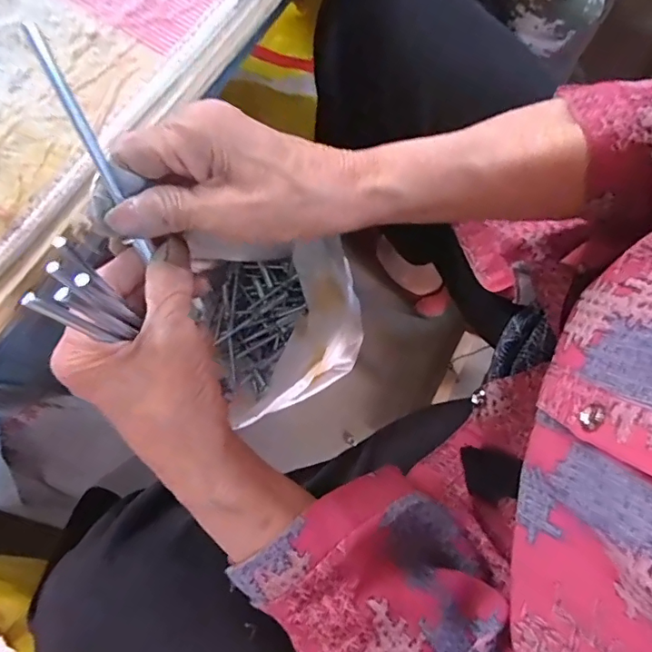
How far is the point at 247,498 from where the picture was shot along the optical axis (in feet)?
0.84

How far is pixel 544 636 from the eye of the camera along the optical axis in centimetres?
24.9

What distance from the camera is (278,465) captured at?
2.383 feet

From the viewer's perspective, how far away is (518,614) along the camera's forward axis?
0.26 metres

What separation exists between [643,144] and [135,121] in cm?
29.4

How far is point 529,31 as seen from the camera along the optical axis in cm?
53.2

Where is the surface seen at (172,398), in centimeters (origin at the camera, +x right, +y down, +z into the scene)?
(-7.2, 3.4, 24.0)

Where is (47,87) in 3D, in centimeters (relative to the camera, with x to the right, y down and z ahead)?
(-17.9, -15.3, 32.9)

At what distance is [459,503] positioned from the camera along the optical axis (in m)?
0.34

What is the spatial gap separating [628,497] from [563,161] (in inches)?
6.54

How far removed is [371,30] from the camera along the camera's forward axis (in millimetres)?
464

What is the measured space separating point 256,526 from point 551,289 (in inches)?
9.27

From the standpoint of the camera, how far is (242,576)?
0.26m

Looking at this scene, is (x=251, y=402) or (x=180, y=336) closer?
(x=180, y=336)

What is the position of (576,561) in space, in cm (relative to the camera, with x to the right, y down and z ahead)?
(12.1, 11.4, 24.9)

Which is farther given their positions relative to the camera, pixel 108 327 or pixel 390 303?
pixel 390 303

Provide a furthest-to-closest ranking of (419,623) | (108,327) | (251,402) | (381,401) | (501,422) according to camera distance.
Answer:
(381,401) > (251,402) > (501,422) > (419,623) > (108,327)

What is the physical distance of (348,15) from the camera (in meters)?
0.46

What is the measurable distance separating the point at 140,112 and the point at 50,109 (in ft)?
0.19

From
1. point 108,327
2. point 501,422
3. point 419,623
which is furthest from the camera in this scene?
point 501,422

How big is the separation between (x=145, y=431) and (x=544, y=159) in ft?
0.79

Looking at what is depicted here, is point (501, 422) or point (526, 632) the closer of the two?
point (526, 632)

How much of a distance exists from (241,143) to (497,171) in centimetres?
13.2
